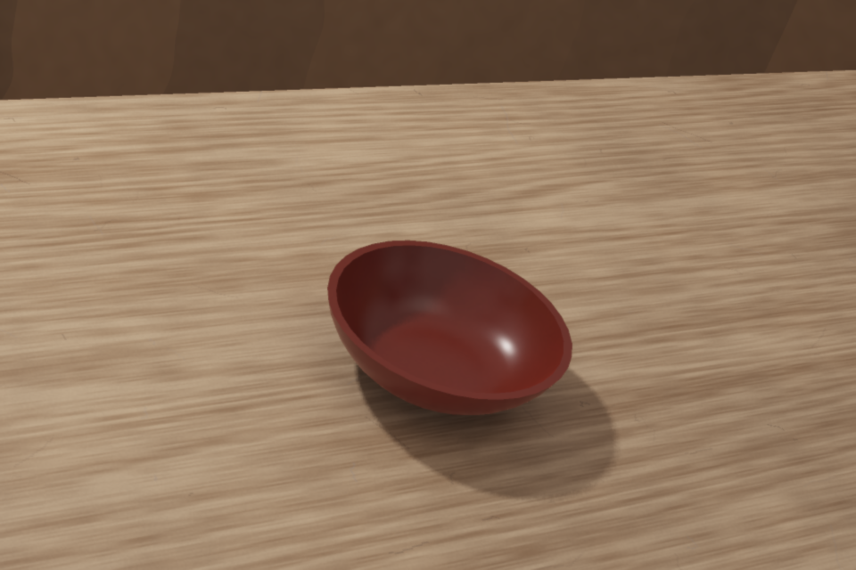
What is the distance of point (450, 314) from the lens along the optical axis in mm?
644

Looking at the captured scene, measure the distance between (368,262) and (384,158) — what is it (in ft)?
0.357

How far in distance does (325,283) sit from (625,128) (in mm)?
213

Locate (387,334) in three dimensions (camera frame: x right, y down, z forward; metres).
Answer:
(-0.014, 0.017, 0.628)

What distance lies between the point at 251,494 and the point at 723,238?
28.1 centimetres

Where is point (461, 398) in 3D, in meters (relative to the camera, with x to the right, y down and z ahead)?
(0.010, 0.036, 0.579)

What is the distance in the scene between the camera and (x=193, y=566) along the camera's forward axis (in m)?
0.519

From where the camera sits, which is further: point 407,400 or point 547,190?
point 547,190

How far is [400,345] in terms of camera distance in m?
0.625

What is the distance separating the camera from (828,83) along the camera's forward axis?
0.910 meters

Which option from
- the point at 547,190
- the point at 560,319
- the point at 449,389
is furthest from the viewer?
the point at 547,190

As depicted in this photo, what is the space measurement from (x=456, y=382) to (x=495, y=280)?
4.6 cm

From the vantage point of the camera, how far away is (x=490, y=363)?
2.070ft

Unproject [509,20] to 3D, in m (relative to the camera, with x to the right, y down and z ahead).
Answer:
(0.045, -0.146, 1.020)

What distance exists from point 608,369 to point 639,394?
0.015m

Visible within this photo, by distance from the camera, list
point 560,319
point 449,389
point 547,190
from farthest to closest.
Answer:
1. point 547,190
2. point 560,319
3. point 449,389

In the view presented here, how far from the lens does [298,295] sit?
639mm

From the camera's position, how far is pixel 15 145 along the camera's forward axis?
66.4 cm

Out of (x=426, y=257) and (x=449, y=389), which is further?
(x=426, y=257)

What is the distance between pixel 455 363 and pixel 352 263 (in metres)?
0.048

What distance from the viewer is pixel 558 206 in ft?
2.423

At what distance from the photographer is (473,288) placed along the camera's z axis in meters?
0.646

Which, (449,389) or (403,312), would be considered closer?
(449,389)
